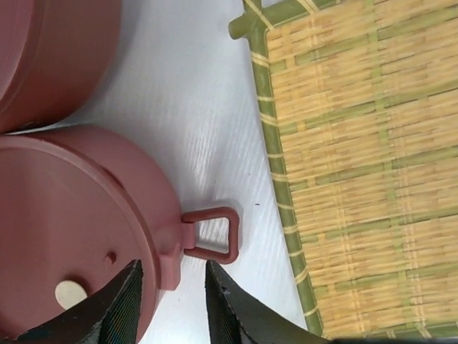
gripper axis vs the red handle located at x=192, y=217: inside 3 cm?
No
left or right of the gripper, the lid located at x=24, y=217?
From what I can see, left.
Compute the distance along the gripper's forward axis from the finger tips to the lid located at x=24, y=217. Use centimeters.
Estimated 4.5 cm.
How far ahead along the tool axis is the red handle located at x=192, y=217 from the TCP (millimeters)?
Still 67 mm.
